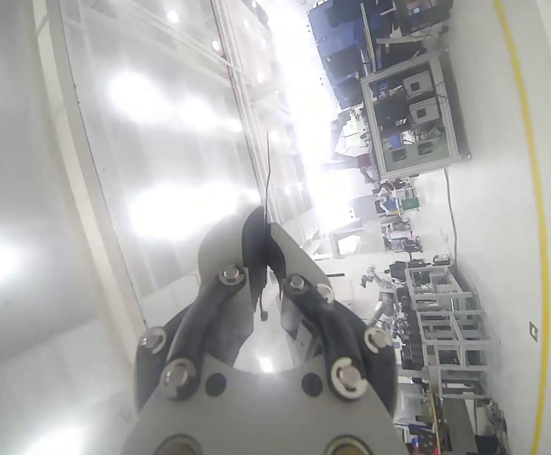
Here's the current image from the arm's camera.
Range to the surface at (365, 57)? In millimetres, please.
2693

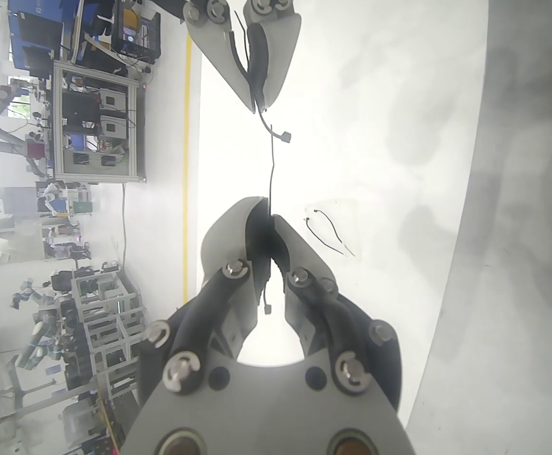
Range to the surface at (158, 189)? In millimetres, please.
2683

